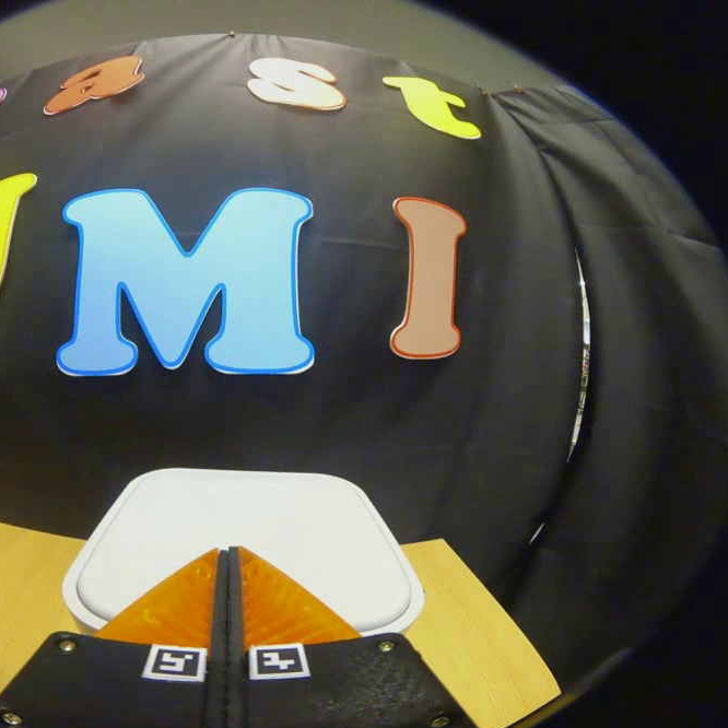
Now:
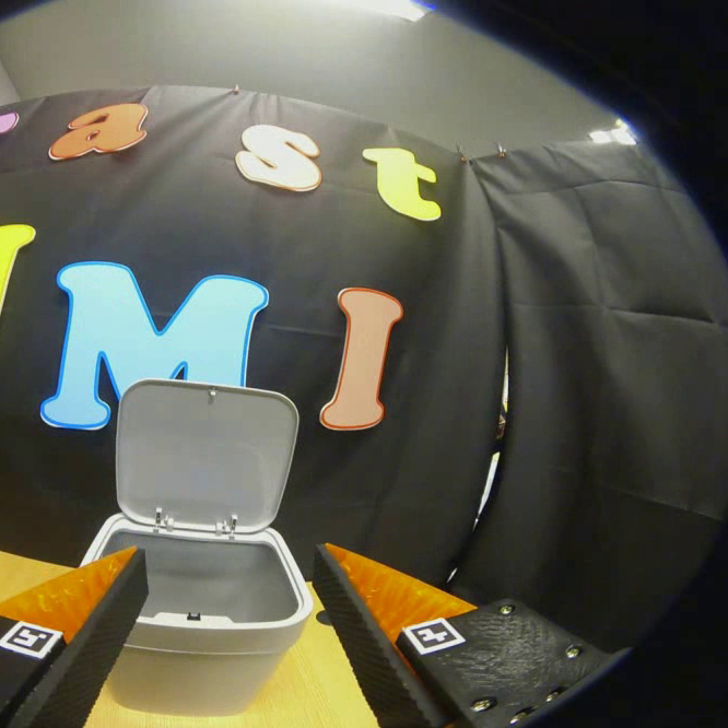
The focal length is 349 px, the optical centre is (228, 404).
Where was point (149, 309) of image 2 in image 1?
[172, 230]
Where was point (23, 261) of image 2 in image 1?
[26, 208]
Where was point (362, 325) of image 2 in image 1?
[425, 236]
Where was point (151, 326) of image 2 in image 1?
[177, 247]
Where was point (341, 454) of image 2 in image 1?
[416, 391]
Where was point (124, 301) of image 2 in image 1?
[141, 224]
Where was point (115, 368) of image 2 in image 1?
[138, 300]
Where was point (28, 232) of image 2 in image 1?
[29, 179]
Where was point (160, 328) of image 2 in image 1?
[187, 249]
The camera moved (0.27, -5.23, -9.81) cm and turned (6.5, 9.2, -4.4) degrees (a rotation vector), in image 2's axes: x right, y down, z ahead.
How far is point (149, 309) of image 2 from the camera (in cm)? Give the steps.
Match in image 1: (172, 230)
Lens distortion: too large to triangulate
Estimated depth: about 51.3 cm
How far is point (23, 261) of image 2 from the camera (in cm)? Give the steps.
Match in image 1: (26, 208)
Lens distortion: too large to triangulate
Estimated depth: about 47.2 cm
